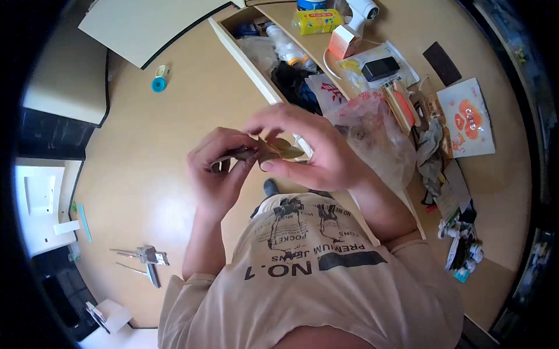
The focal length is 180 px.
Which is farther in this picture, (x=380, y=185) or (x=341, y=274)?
(x=380, y=185)

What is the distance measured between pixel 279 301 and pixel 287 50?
0.724m

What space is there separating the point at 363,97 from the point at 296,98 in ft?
0.936

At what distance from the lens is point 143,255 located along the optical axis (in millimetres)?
1356

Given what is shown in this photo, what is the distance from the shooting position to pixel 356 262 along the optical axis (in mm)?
220

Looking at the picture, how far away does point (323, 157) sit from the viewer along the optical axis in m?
0.185

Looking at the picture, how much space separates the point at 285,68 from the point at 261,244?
0.613 m

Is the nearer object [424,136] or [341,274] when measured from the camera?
[341,274]

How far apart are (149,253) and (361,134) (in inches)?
87.46

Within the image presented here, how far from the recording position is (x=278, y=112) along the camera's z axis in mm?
167

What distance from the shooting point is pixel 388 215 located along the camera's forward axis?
0.263 metres

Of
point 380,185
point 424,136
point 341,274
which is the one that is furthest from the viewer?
point 424,136

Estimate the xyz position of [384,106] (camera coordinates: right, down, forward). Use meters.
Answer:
(0.296, -0.191, 0.476)

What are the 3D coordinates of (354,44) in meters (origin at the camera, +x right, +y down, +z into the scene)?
(0.197, -0.377, 0.423)

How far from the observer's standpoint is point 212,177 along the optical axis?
0.192 meters

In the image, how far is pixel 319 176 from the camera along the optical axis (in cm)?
18.9

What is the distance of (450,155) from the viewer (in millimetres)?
409

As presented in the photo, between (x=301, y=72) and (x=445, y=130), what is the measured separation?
1.867 feet

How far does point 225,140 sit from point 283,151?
0.067m

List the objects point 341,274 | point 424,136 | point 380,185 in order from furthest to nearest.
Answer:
point 424,136 > point 380,185 > point 341,274

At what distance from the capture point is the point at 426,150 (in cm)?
45.4

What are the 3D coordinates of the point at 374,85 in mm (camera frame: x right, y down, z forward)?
(279, -272, 495)
